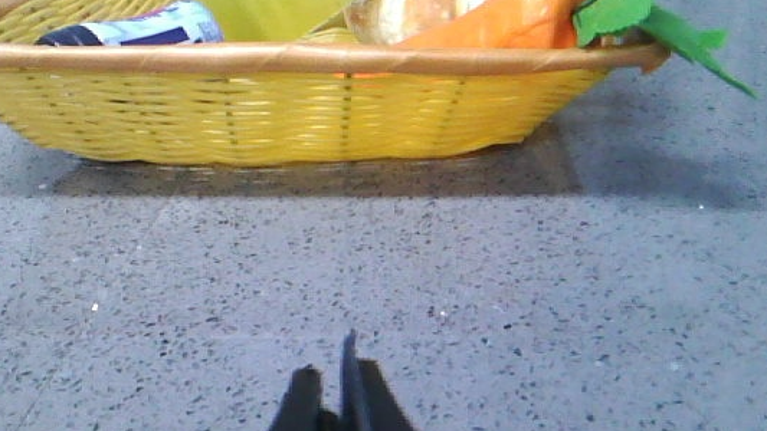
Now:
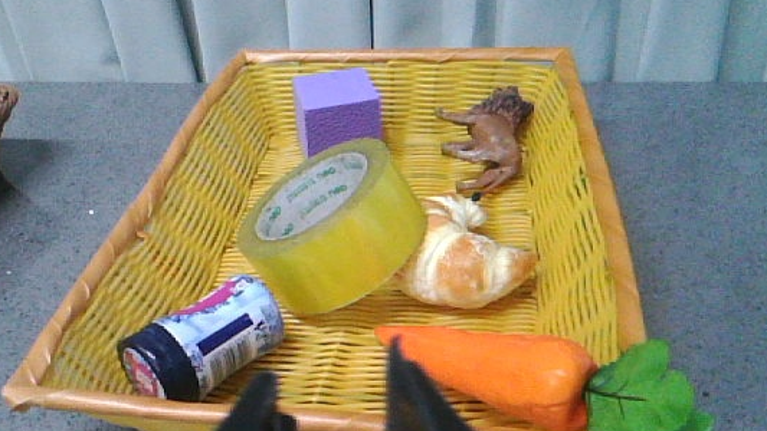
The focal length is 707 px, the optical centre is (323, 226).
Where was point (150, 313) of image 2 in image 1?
hidden
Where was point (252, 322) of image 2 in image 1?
[188, 37]
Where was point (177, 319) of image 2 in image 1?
[98, 22]
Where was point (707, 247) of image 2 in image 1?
[703, 18]
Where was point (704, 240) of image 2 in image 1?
[699, 15]
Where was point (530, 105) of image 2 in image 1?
out of view
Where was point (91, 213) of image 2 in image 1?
hidden
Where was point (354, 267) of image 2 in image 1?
out of view
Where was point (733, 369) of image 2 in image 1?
[739, 91]
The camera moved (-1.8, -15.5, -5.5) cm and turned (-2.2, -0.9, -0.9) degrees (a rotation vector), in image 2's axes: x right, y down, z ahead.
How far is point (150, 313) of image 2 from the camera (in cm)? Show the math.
In image 1: hidden, so can't triangulate
Estimated depth ≈ 42.7 cm
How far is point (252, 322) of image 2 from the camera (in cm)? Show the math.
In image 1: (188, 37)
Lens distortion: small
Corrected for the turn = (188, 37) rotated by (2.2, 0.9, 0.9) degrees = (201, 6)
Parallax in y = 6 - 322 = -316 px
Pixels from centre = 6 - 226 = -220 px
Depth = (focal length × move down - pixels from centre × move ahead) / parallax = (707 × (-15.5) - (-220) × (-5.5)) / (-316) = (-10958.5 - 1210) / (-316) = -12168.5 / (-316) = 38.5 cm
